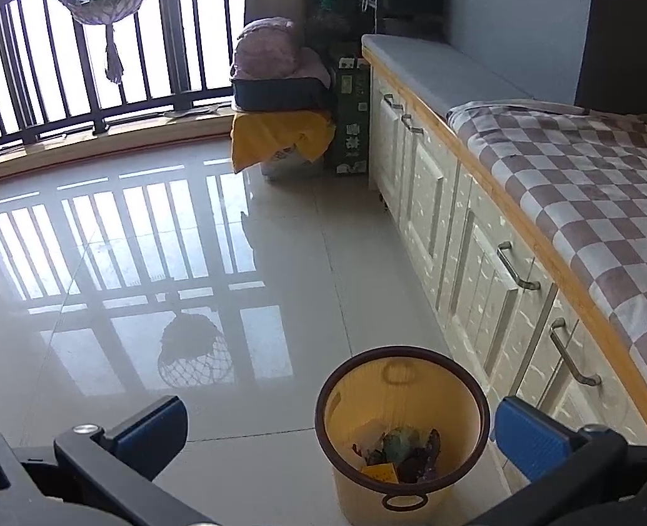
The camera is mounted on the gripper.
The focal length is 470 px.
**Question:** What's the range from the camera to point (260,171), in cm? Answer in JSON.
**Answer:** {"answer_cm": 176.3}

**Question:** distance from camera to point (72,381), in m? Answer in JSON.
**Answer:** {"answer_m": 0.984}

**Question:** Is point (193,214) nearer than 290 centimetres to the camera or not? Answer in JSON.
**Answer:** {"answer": true}

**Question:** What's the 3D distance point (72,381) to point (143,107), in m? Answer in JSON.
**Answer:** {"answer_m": 1.464}

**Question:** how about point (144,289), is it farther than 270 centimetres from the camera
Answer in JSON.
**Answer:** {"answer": false}

